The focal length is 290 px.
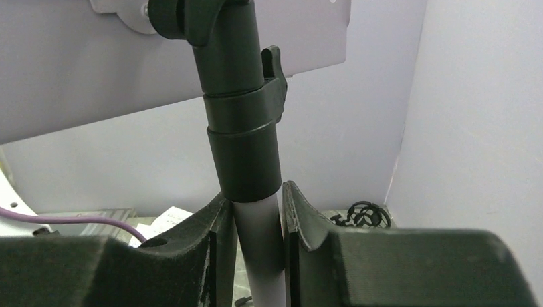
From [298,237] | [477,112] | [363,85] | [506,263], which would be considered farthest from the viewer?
[363,85]

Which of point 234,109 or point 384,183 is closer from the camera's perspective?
point 234,109

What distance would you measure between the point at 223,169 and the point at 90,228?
0.795 m

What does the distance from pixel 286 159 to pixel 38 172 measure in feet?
2.087

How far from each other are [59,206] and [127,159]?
260 mm

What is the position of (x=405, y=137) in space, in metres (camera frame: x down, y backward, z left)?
(-0.040, -0.724, -0.337)

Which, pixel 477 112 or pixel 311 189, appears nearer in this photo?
pixel 477 112

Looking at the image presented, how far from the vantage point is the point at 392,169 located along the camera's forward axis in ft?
2.573

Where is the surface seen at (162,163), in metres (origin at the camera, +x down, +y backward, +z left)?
(0.026, -0.742, 0.279)

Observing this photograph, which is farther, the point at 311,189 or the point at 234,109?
the point at 311,189

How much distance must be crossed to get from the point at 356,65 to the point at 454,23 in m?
0.196

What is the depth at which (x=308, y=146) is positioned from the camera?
73.8 centimetres

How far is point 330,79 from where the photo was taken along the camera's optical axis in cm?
66.2

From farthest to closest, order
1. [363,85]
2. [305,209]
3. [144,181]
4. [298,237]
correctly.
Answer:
1. [144,181]
2. [363,85]
3. [305,209]
4. [298,237]

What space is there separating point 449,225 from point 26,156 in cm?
97.7

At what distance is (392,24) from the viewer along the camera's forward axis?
2.011ft

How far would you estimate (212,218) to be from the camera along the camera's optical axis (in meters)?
0.094

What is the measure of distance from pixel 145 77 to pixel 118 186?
2.465ft

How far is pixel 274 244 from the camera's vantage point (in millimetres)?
122

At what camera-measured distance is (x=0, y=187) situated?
0.916 ft

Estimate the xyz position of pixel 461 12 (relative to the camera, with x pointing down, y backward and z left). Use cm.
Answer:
(-25.3, -50.7, -34.0)

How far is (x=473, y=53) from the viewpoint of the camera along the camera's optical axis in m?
0.486

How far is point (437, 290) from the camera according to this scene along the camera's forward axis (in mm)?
29
